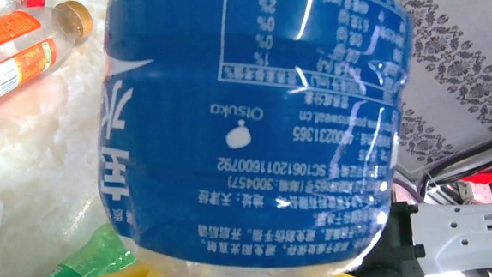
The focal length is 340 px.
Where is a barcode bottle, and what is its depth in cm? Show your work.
Location: (4, 51)
Endpoints: (9, 14), (33, 78)
Size in the image = √((33 - 9)² + (78 - 14)²) = 68 px
Real size ≈ 5.9 cm
Distance from the camera = focal length × real size / size in the image = 340 × 5.9 / 68 = 29.5 cm
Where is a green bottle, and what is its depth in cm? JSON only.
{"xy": [104, 255], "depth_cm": 26.7}
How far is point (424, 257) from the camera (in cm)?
32.6
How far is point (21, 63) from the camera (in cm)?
30.0
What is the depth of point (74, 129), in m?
0.35
